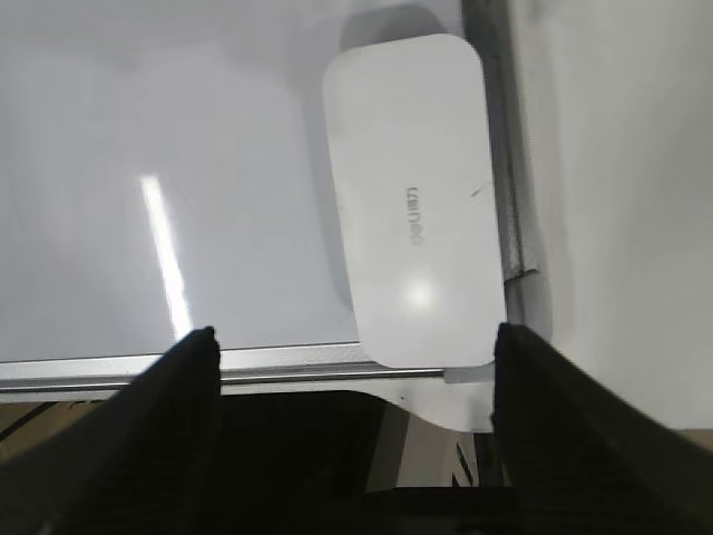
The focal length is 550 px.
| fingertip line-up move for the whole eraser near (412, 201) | Right 2.5 centimetres; up 0.2 centimetres. |
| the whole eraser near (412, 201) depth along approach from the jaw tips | 10.0 centimetres. |
